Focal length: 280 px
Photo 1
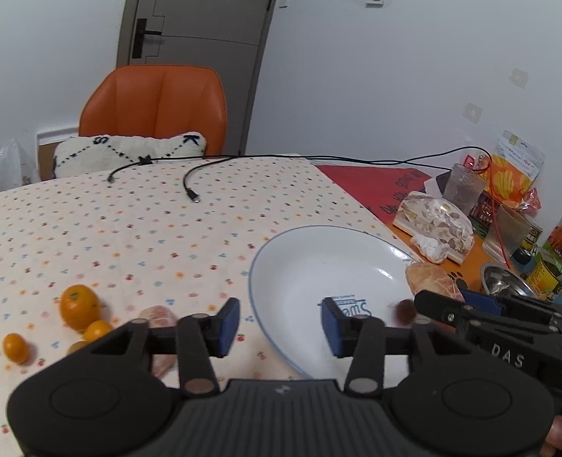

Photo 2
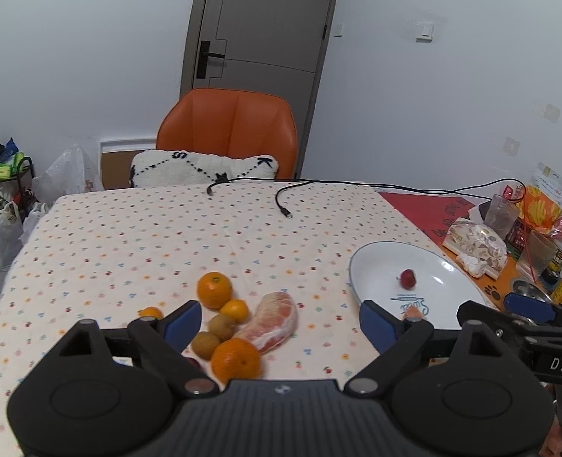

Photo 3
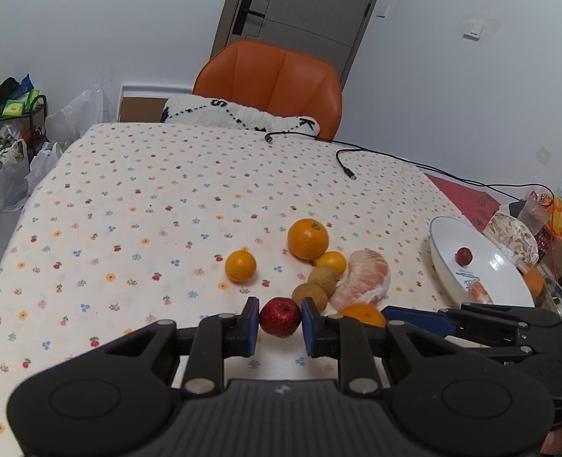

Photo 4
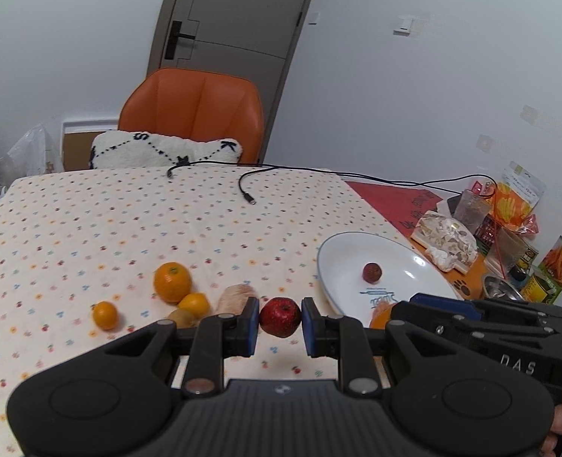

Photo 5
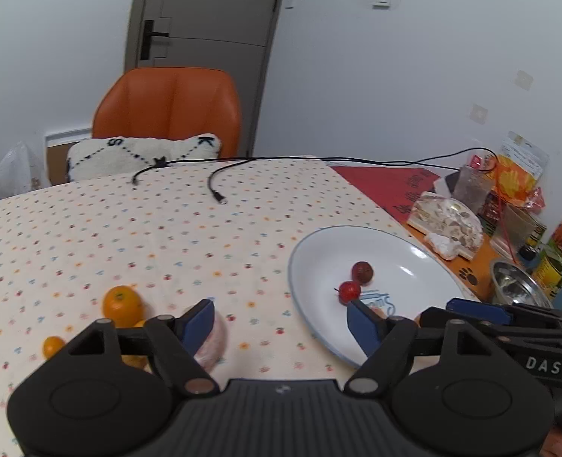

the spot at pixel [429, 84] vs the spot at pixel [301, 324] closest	spot at pixel [301, 324]
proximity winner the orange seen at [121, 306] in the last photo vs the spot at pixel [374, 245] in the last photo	orange seen at [121, 306] in the last photo
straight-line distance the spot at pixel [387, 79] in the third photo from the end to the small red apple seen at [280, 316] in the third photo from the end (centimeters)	159
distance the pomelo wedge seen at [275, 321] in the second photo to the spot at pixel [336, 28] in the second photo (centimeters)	186
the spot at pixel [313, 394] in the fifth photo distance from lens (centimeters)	6
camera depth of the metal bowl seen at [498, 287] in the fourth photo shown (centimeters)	38
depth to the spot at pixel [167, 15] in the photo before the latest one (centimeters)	111
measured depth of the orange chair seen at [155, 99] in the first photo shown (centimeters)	75
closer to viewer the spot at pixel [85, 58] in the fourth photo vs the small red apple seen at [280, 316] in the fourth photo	small red apple seen at [280, 316] in the fourth photo
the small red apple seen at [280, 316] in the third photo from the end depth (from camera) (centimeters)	14
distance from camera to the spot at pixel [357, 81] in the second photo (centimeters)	135
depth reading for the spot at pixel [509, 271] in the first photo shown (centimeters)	31
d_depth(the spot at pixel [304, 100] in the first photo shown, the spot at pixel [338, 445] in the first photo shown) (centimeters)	126
